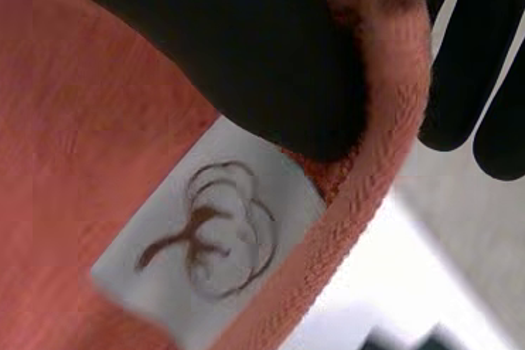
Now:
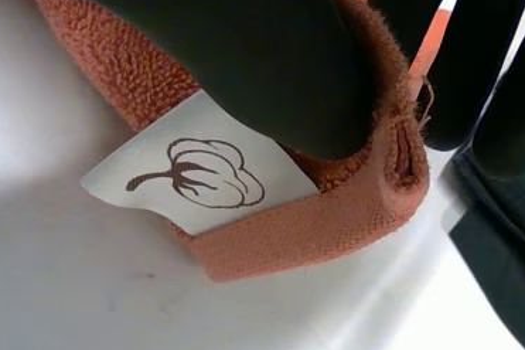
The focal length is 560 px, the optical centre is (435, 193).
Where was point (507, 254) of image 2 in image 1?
out of view
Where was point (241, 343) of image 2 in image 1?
out of view
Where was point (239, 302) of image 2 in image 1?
out of view
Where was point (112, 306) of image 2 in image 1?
out of view
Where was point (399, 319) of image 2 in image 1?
out of view
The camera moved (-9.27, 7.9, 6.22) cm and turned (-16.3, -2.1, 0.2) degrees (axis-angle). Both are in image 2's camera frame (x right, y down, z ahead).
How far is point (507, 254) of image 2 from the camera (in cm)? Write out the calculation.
In image 1: out of view, so can't triangulate
Depth by eye ≈ 28.6 cm
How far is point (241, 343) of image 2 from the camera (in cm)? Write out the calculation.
In image 1: out of view, so can't triangulate
Depth by eye ≈ 17.2 cm
